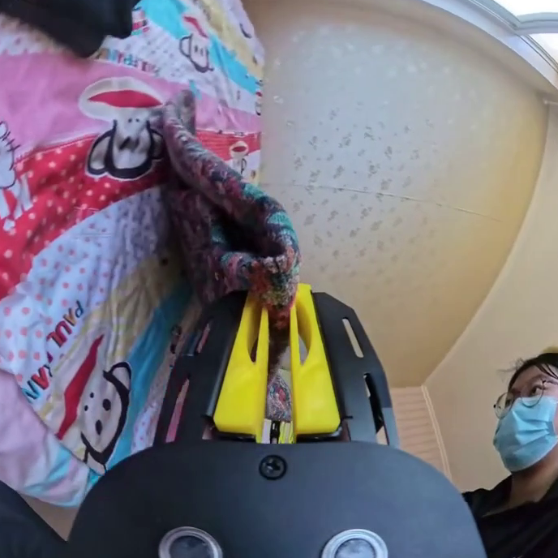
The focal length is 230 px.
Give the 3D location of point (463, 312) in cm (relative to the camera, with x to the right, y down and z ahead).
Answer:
(181.2, 31.2, 179.6)

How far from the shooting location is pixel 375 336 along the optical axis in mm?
2022

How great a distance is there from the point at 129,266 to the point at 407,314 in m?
2.09

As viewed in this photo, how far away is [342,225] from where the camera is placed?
144.4cm

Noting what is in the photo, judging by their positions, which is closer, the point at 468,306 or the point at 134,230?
the point at 134,230

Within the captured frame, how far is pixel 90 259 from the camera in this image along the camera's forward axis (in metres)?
0.23

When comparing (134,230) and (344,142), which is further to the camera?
(344,142)

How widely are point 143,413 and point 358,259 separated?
1.54 m

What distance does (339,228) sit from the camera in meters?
1.46

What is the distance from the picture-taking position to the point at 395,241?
1.47m

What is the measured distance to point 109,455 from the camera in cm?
21.4

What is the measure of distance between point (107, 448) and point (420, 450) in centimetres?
300.4

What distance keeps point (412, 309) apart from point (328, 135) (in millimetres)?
1558

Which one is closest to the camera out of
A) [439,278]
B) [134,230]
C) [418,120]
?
[134,230]

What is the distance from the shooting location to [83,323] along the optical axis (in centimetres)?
21.2

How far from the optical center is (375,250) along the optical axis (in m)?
1.52

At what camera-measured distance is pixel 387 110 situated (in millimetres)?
1004

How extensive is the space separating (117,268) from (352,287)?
1.65m

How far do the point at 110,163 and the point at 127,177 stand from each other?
4.0cm

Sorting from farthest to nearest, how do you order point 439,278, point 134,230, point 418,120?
point 439,278
point 418,120
point 134,230

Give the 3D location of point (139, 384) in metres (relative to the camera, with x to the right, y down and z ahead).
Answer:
(-0.241, 0.180, 0.326)

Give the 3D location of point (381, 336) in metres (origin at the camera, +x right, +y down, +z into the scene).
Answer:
(0.982, 0.540, 2.014)

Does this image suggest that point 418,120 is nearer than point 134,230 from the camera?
No
